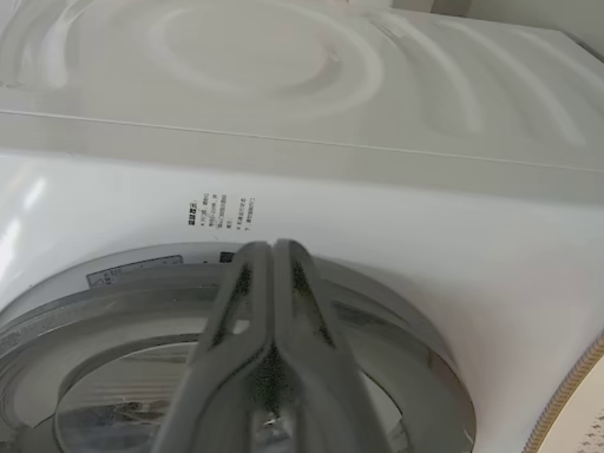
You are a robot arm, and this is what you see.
How far is point (x=253, y=98) from me, looking through this camera?
A) 0.472 m
B) 1.014 m
A)
Estimate the true distance between point (x=453, y=116) and point (x=103, y=347).
A) 0.719 m
B) 0.349 m
C) 1.483 m
D) 0.169 m
B)
Estimate how far from the lens point (x=212, y=10) is.
A) 0.614 m
B) 0.927 m
A)
If I'm looking through this camera, how far away is point (x=402, y=59)?
A) 0.586 m
B) 0.920 m
A)
Point (x=103, y=347) — depth?
A) 0.465 m
B) 0.888 m
A)
Could you check if point (x=1, y=176) is closer to the camera than 0.53 m?
A) No
B) Yes
B)
Need depth of point (x=453, y=116) from the camera.
A) 0.878 m
B) 0.503 m
B)
In this picture, how far from the camera is point (x=152, y=1)?
A) 0.348 m
B) 0.201 m
C) 0.602 m
C)
